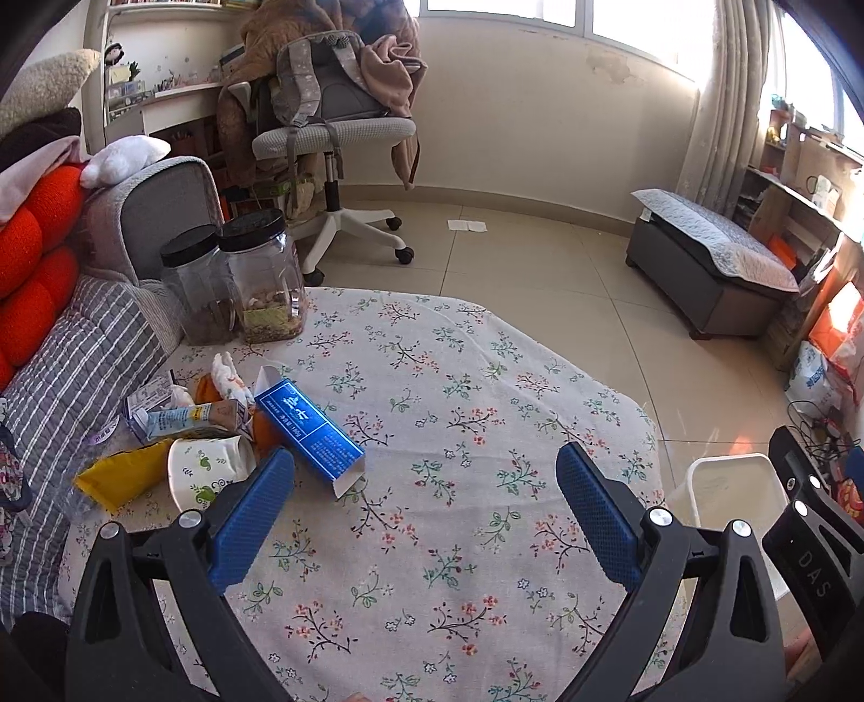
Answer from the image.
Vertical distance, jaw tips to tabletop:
16.5 cm.
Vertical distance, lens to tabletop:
28.1 cm.
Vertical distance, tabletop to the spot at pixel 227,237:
16.0 cm.
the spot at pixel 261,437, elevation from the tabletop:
1.7 cm.
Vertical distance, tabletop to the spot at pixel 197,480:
4.7 cm.
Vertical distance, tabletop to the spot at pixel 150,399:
2.6 cm.
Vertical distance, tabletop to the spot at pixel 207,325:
3.6 cm.
